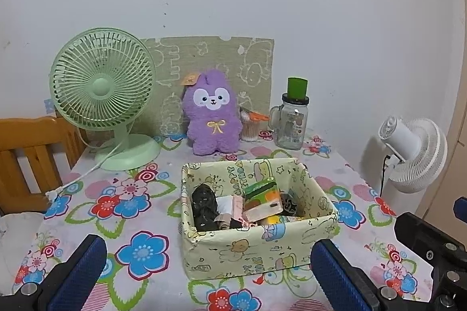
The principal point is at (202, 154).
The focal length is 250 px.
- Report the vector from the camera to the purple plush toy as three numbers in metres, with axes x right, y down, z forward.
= [0.006, -0.157, 0.593]
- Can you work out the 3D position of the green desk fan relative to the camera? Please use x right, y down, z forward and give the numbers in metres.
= [-0.191, -0.168, 0.403]
